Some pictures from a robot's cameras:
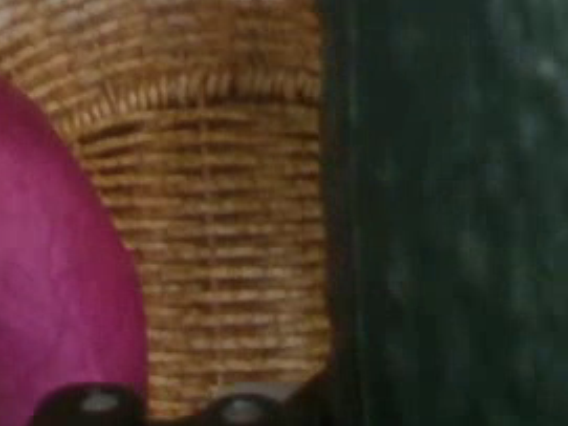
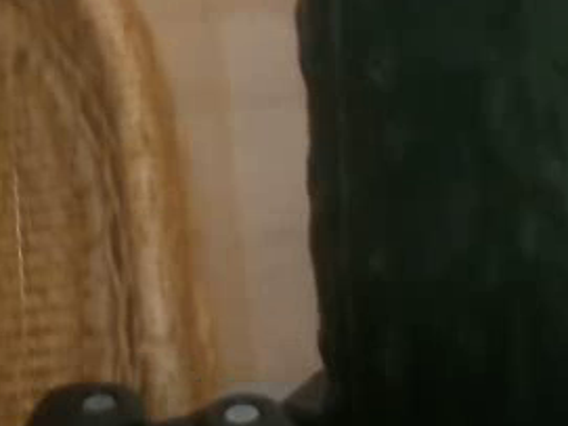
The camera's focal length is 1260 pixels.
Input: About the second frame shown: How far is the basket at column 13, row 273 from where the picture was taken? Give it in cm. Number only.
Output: 31.7
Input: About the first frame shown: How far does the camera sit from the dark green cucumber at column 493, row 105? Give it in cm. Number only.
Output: 11.6
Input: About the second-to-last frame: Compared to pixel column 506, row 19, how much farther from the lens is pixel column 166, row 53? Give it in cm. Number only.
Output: 17.2
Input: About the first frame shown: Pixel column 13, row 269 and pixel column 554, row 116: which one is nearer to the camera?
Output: pixel column 554, row 116
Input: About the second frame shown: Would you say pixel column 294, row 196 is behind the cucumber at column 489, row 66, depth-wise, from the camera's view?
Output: Yes.
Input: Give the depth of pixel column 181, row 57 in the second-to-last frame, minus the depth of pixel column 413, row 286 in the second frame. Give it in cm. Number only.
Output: 16.1
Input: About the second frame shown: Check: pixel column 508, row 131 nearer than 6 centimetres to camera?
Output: No.
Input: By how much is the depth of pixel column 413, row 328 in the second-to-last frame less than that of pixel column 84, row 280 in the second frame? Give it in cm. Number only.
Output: 18.8
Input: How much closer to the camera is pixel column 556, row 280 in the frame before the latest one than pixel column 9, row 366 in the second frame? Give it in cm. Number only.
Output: 19.3
